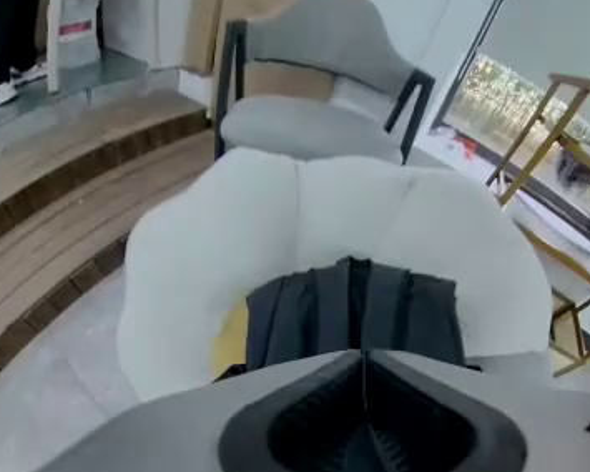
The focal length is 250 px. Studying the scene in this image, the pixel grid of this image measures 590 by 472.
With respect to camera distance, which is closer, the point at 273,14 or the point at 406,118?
the point at 273,14

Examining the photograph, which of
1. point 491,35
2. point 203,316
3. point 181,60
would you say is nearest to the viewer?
point 203,316

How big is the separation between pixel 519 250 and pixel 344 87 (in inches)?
31.04

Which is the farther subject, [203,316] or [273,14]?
[273,14]

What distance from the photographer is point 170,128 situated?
40.23 inches

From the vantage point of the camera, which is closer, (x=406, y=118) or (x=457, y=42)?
(x=457, y=42)

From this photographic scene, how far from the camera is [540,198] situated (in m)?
0.578

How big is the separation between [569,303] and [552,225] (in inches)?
15.00

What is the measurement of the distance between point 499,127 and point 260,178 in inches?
36.33

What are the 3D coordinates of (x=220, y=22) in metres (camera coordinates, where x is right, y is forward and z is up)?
(-0.381, 0.923, 0.923)

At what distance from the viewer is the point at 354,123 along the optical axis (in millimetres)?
637

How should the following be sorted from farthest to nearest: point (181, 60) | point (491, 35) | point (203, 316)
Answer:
point (181, 60), point (491, 35), point (203, 316)

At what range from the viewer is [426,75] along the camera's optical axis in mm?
500

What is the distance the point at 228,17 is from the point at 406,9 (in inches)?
29.68

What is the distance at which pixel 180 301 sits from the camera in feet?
1.487

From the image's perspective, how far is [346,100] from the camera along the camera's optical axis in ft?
2.782

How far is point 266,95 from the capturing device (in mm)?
688

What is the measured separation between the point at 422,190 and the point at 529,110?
0.681 meters

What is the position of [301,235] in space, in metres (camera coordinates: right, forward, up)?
(0.014, 0.551, 0.002)

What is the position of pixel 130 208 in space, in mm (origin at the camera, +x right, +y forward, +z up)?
(-556, 812, 87)

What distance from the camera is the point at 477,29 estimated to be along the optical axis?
20.78 inches

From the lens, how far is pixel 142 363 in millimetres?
403

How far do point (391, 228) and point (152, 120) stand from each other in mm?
1037
